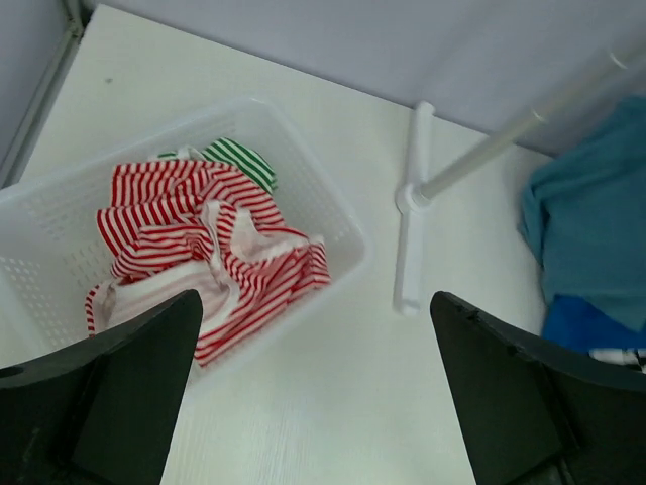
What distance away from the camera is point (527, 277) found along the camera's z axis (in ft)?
2.193

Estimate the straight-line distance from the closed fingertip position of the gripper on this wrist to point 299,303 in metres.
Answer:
0.289

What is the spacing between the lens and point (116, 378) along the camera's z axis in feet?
0.280

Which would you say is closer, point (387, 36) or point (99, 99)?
point (99, 99)

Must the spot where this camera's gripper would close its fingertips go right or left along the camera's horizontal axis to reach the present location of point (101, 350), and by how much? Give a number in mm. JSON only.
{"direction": "left", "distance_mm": 47}

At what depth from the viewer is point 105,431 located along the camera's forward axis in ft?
0.266

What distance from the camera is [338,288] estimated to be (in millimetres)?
447

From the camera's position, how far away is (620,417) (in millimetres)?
56

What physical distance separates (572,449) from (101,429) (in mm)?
89

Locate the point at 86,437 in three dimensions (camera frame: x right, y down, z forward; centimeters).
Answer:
(-4.6, 3.7, 7.5)

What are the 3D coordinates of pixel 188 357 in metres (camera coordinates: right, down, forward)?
(-0.046, 0.037, 0.131)

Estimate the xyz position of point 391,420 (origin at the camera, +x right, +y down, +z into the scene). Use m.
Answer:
(0.089, 0.234, 0.524)

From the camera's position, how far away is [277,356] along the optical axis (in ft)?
1.650

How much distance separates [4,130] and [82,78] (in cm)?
11.7

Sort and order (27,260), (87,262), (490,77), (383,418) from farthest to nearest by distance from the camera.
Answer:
(490,77) > (383,418) > (87,262) > (27,260)

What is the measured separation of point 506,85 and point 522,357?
0.661 metres

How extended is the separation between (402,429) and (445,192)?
0.379 m

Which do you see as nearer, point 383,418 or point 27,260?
point 27,260

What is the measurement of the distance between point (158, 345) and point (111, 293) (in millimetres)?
361

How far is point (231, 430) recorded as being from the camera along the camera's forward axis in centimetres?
46.2

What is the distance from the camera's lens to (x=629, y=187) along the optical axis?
55.4 centimetres

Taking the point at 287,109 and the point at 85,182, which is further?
the point at 287,109

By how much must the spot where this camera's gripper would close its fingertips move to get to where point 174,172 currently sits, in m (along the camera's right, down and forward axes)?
(-0.163, -0.100, 0.279)

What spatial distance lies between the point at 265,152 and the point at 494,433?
1.516 ft

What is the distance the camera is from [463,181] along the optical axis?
0.686 metres

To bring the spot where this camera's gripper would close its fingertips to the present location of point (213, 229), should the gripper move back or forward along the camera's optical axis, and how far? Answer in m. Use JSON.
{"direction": "forward", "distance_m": 0.255}

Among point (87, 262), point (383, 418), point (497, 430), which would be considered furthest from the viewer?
point (383, 418)
